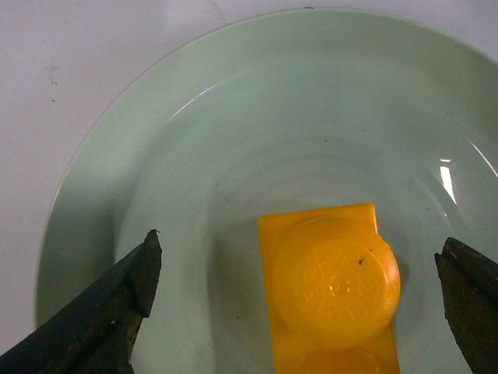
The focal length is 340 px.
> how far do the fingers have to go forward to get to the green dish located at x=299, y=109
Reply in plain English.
The along-axis distance from the fingertips to the green dish located at x=299, y=109 works out to 2 in.
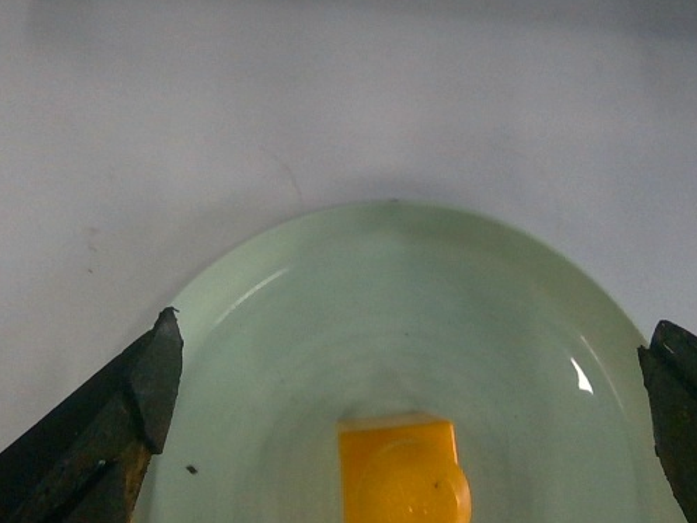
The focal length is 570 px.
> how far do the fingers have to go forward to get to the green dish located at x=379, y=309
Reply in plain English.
The along-axis distance from the fingertips to the green dish located at x=379, y=309 works out to 3 in.
